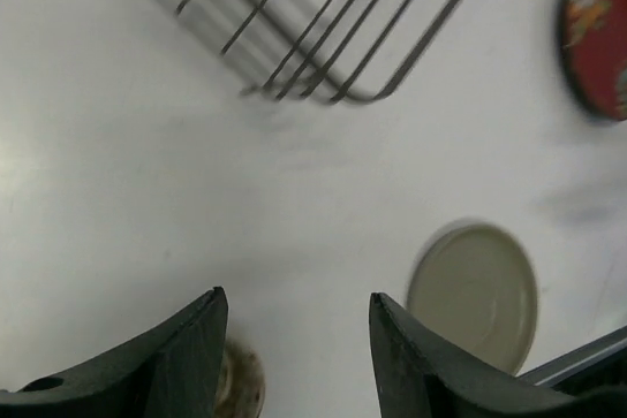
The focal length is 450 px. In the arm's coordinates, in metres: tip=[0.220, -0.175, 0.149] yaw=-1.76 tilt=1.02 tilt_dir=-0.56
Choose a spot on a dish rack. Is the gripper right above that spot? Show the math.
Dish rack: pixel (327, 35)
Where the gripper would land: (187, 282)
Offset right in the picture ≈ 0.089 m
Offset up in the picture ≈ 0.171 m
Picture right, in the arm's axes = (cos(yaw), sin(yaw)) = (cos(-1.76), sin(-1.76)) = (-0.188, -0.982)
Picture up, in the arm's axes = (-sin(yaw), cos(yaw)) = (0.982, -0.188)
Move = offset right · picture right + offset up · picture up = 0.089 · (-0.188, -0.982) + 0.171 · (0.982, -0.188) = (0.151, -0.120) m
Target = tip + move = (0.220, -0.175) + (0.151, -0.120) = (0.371, -0.295) m
Distance to move = √(0.151² + (-0.120)²) = 0.193 m
Lined up (within 0.02 m)? 0.193 ≥ 0.02, so no
